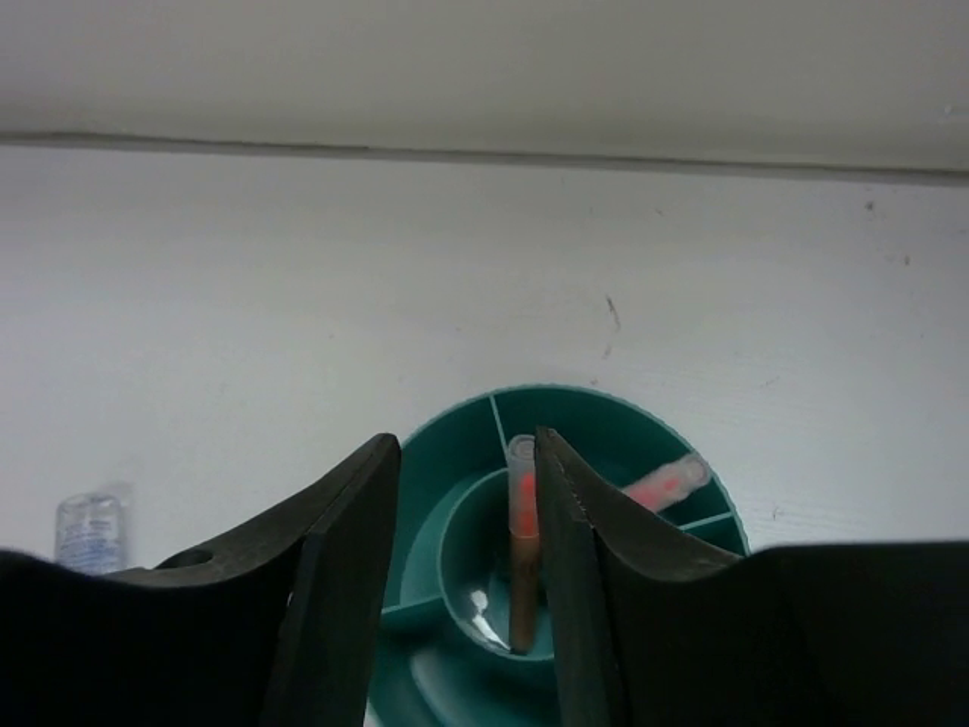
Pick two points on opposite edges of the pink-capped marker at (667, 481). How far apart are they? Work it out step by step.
True span ≈ 1.4 cm
Endpoints: (660, 468), (679, 501)
Span in the image = √((679 − 660)² + (501 − 468)²) = 38 px
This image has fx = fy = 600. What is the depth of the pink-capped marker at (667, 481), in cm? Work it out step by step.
Depth = focal length × true span / span in the image = 600 × 1.4 / 38 = 22.1 cm
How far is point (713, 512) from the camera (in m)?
0.22
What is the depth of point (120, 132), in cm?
57.1
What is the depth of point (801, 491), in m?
0.30
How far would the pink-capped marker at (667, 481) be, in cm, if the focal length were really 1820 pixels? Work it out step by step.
Depth = focal length × true span / span in the image = 1820 × 1.4 / 38 = 67.1 cm
